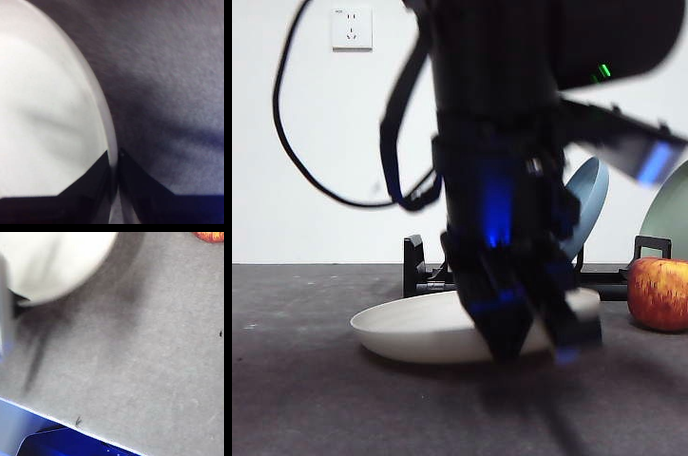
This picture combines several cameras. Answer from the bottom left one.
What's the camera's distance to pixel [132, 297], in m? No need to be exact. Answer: around 0.37 m
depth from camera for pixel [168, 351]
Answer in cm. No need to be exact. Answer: around 35 cm
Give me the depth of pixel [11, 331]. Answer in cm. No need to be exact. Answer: around 25 cm
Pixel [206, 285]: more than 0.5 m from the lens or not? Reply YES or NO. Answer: NO
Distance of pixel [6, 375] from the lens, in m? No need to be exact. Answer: around 0.39 m
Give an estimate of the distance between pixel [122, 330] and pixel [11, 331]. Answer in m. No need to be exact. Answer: around 0.14 m
